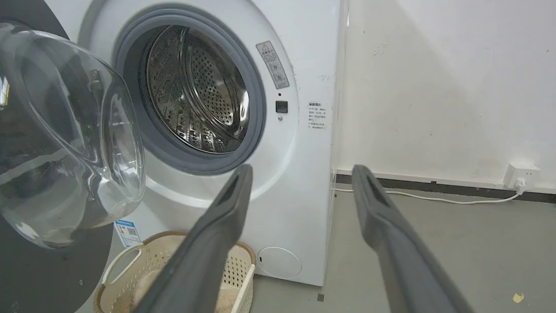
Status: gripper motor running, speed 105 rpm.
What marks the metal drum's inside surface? Many small holes
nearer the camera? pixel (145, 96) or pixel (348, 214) Pixel (145, 96).
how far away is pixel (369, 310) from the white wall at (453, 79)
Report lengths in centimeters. 76.7cm.
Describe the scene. A white front-loading washing machine stands on a grey floor with its clear round door open. A light-coloured basket sits below the door, and a white cable runs along the base of a white wall to a plug at the right. Two dark gripper fingers reach in from the bottom.
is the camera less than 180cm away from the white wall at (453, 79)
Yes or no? Yes.
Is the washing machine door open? Yes, the round door is swung open to the left.
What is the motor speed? 105 rpm
